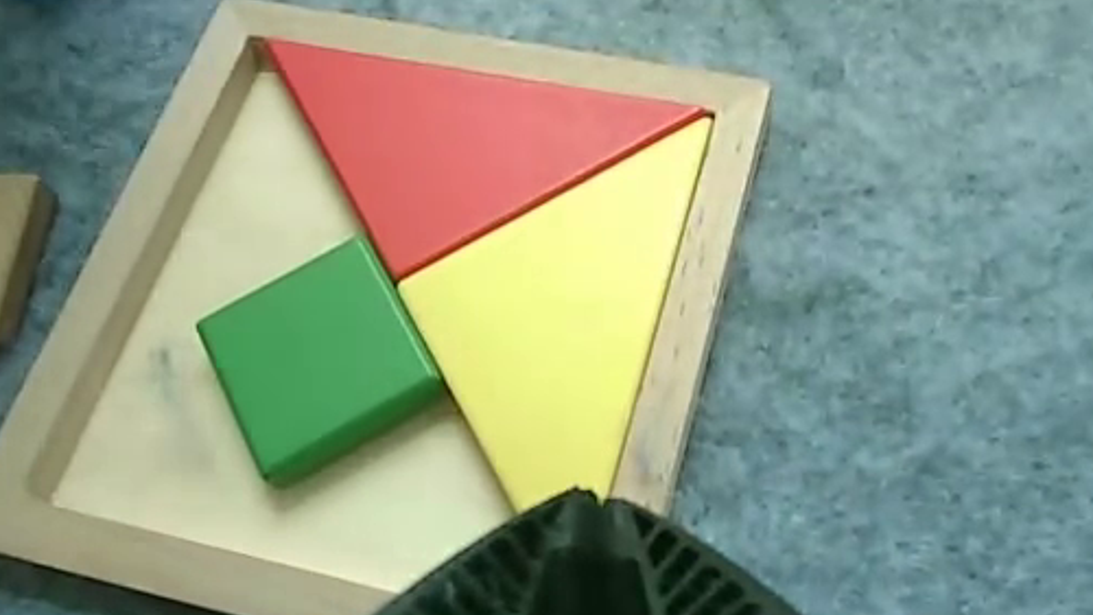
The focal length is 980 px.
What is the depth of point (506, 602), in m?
0.10
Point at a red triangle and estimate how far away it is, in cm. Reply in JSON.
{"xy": [451, 141], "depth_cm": 19.3}
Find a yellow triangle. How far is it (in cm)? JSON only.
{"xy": [560, 344], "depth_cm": 17.4}
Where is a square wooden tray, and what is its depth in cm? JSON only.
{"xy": [733, 202], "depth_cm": 18.3}
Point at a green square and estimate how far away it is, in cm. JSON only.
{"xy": [318, 357], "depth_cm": 17.5}
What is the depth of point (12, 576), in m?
0.17
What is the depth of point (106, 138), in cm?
21.1
